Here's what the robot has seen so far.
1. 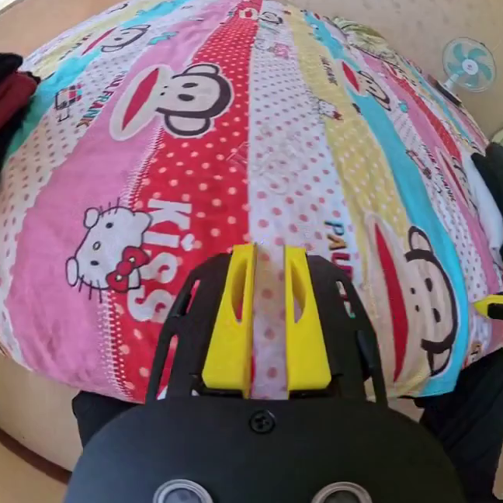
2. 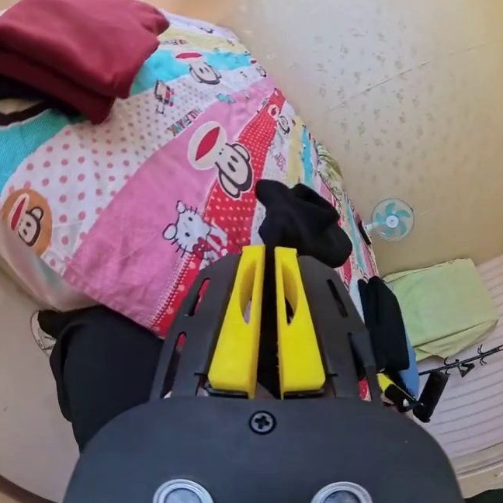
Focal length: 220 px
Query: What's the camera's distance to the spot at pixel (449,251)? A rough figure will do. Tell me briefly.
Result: About 188 cm.
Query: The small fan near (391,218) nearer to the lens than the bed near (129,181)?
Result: No.
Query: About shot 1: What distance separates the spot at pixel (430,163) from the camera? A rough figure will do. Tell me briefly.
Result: Estimated at 38 cm.
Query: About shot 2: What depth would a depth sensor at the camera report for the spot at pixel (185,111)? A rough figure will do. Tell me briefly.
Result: Somewhere near 44 cm.
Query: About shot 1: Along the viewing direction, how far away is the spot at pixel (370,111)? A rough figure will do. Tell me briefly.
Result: Depth: 38 cm.
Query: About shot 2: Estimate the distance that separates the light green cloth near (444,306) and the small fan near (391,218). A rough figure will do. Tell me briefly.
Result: Looks like 121 cm.
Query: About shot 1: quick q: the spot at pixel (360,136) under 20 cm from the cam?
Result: No.
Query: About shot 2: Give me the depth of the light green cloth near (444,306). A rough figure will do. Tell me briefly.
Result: Roughly 168 cm.
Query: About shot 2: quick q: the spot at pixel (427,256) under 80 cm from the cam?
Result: No.
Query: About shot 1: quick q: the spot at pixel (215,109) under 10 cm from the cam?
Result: No.
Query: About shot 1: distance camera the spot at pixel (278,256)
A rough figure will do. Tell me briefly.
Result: It's roughly 20 cm from the lens.
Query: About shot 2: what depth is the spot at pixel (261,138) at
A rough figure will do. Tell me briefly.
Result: Approximately 71 cm.
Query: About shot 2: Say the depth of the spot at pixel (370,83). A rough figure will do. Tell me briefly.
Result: 116 cm, roughly.
